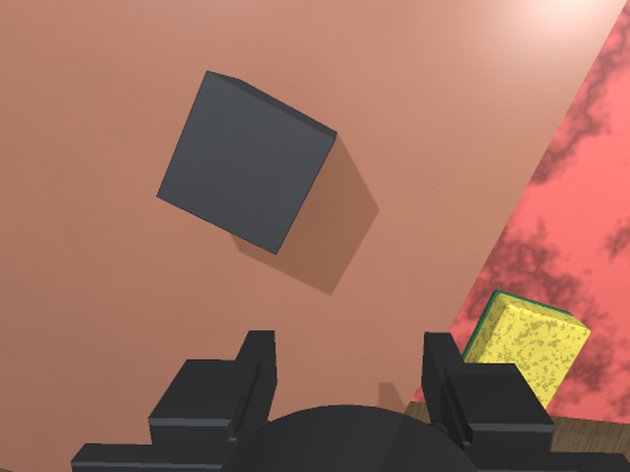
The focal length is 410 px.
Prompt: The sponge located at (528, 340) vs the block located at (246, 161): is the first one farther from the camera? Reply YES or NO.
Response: YES

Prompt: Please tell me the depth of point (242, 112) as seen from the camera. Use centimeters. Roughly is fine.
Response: 18 cm.

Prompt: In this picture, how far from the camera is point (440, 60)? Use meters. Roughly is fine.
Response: Approximately 0.23 m.

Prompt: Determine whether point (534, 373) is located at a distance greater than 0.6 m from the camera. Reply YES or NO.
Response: NO

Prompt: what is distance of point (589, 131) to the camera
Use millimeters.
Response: 232 mm.

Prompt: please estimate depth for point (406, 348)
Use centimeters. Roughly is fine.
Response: Somewhere near 28 cm.

